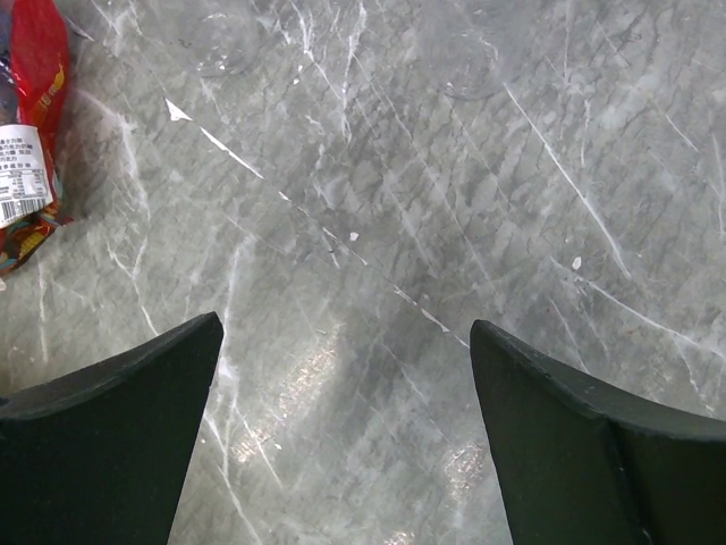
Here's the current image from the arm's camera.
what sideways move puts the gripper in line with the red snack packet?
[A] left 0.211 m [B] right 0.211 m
[A]
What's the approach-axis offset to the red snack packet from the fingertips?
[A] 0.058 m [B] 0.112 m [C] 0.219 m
[C]
